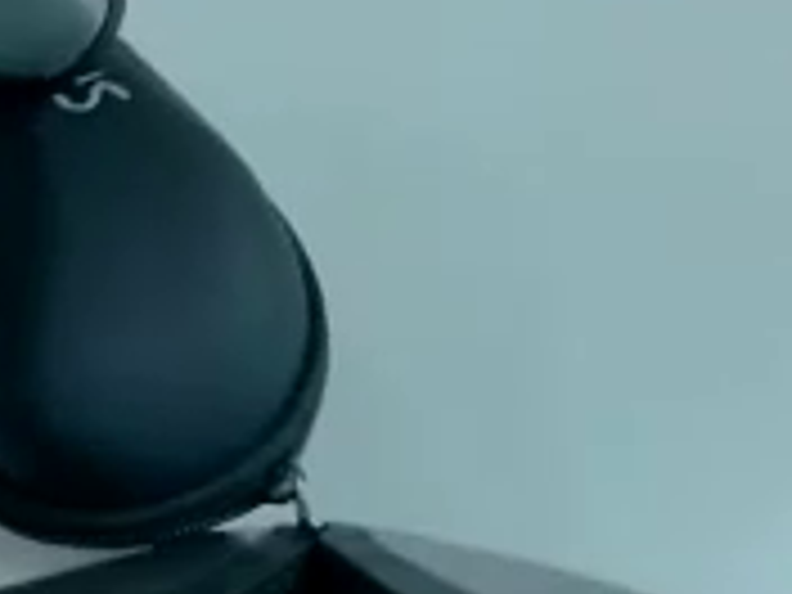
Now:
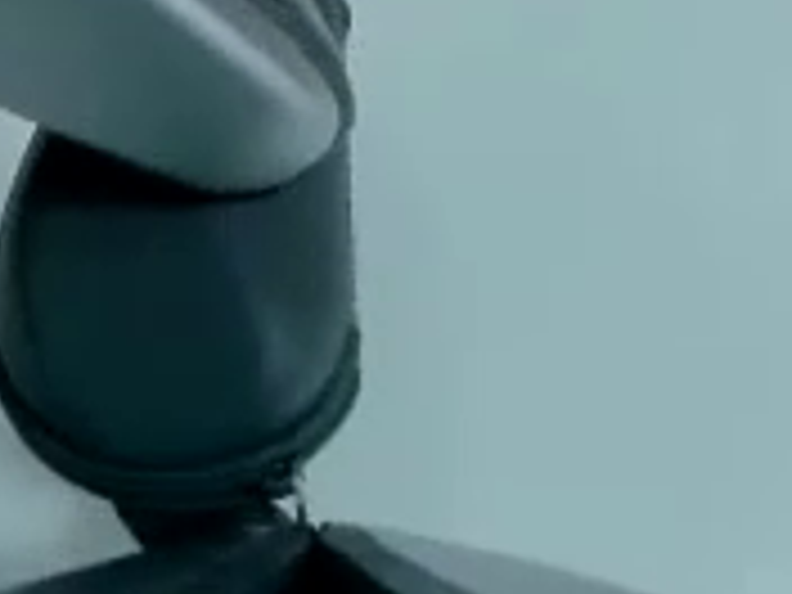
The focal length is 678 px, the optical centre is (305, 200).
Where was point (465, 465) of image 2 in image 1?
[412, 374]
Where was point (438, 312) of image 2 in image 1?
[347, 253]
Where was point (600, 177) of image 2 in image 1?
[456, 117]
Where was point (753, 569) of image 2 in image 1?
[688, 401]
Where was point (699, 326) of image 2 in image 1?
[576, 218]
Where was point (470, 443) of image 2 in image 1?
[409, 354]
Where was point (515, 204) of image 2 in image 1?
[388, 152]
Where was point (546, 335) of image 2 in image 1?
[448, 252]
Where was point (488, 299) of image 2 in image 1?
[388, 233]
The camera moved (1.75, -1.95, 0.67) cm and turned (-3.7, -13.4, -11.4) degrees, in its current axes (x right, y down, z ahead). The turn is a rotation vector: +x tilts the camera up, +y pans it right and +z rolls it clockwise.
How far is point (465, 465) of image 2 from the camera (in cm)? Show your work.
Same point in image 1: (412, 374)
Lens distortion: too large to triangulate
Depth ≈ 14.1 cm
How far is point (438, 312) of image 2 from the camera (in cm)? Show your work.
Same point in image 1: (347, 253)
Lens distortion: small
With the camera's turn undone = (347, 253) rotated by (3.7, 13.4, 11.4) degrees = (503, 234)
Disparity in y = 234 - 312 = -78 px
Pixels from centre = 234 - 200 = 34 px
Depth = (focal length * move down - pixels from centre * move ahead) / disparity = (678 * (-1.95) - 34 * 0.67) / (-78) = (-1322.1 - 22.78) / (-78) = -1344.88 / (-78) = 17.2 cm
